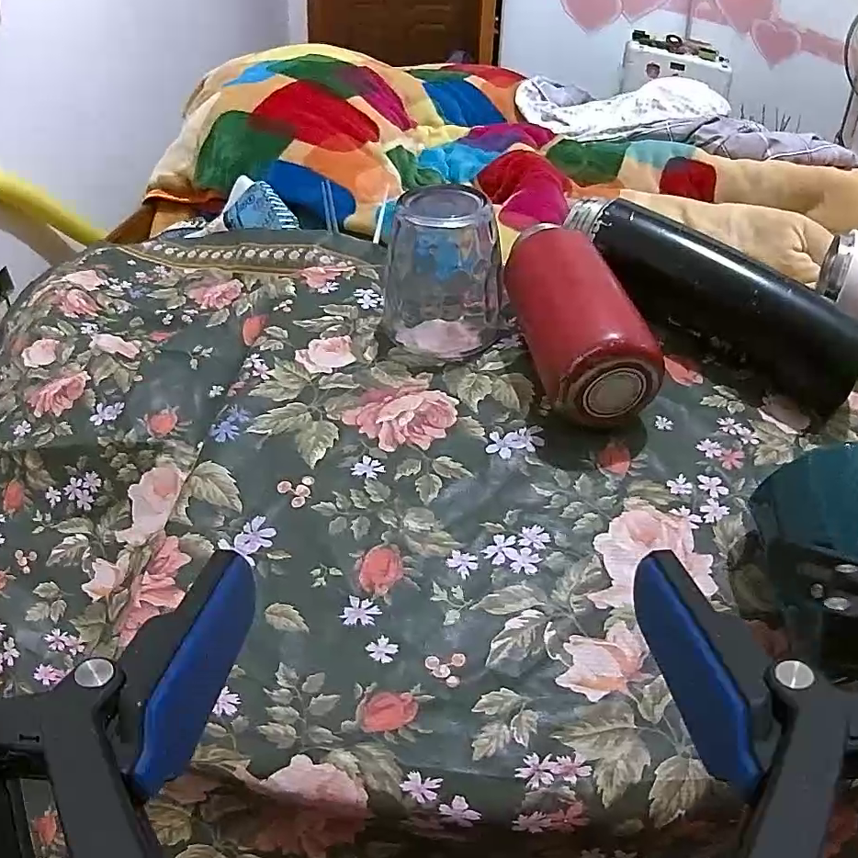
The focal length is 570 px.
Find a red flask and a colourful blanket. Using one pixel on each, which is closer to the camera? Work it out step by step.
Red flask: pixel (581, 326), depth ≈ 25.6 cm
Colourful blanket: pixel (351, 111), depth ≈ 70.6 cm
Comparison: 25.6 < 70.6
Closer: red flask
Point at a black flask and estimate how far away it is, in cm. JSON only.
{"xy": [719, 299], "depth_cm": 29.6}
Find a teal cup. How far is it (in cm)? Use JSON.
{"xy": [835, 510], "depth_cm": 17.6}
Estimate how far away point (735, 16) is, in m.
1.521
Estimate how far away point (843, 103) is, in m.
1.603
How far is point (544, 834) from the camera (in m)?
0.164
